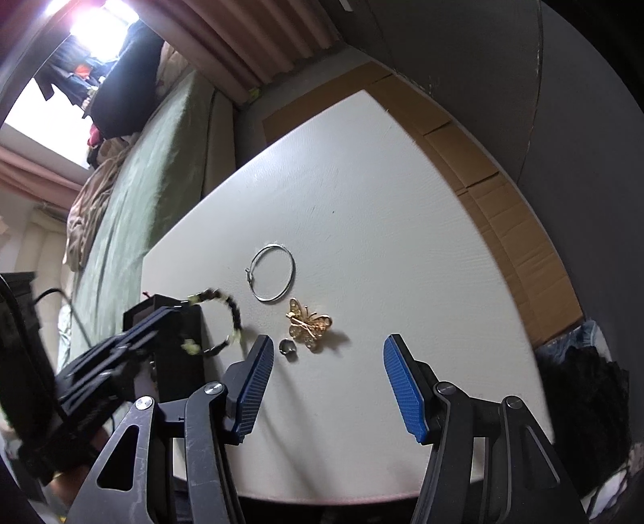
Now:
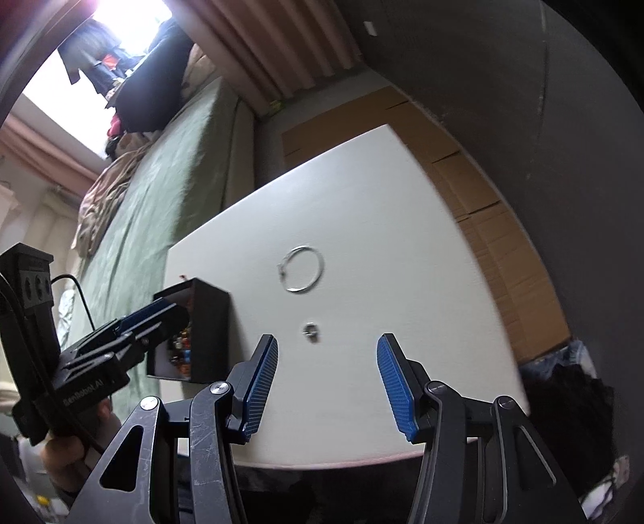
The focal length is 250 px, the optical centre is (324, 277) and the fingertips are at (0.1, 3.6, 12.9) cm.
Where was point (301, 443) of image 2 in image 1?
[290, 476]
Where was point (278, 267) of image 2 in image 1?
[246, 272]
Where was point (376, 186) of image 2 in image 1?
[355, 162]
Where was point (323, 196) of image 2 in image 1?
[293, 180]
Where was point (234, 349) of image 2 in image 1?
[210, 369]
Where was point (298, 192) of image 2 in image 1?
[264, 179]
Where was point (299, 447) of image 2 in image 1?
[288, 480]
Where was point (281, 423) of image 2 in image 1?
[266, 453]
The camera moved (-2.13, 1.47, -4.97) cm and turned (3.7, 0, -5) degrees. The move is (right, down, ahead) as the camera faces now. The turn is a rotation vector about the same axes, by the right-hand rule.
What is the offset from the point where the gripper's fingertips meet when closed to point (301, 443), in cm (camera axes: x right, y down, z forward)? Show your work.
Same point in image 1: (290, 476)
Lens distortion: too large to triangulate
Depth ≈ 19.1 cm
Right of the camera ≈ -2.1 cm
Down from the camera ≈ 15.2 cm
Offset = (right, down, depth) − fingertips = (-2.1, 15.2, 19.1) − (0.1, 3.6, 12.9) = (-2.2, 11.6, 6.2) cm
Between the fingers? no
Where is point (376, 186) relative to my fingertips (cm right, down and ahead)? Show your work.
Same point in image 1: (355, 162)
Lens distortion: small
Corrected for the turn = (355, 162) rotated by (-3.7, 0, 5) degrees = (363, 184)
Disparity in x = 363 − 376 = -13 px
Pixels from centre = 363 − 324 = 39 px
Depth = (focal length × move right − pixels from centre × move ahead) / disparity = (250 × (-2.13) − 39 × (-4.97)) / (-13) = (-532.5 − (-193.83)) / (-13) = -338.67 / (-13) = 26.1 cm
Right of the camera ≈ 5.7 cm
Down from the camera ≈ -10.0 cm
Offset = (right, down, depth) − fingertips = (5.7, -10.0, 26.1) − (0.1, 3.6, 12.9) = (5.6, -13.6, 13.2) cm
Between the fingers? no
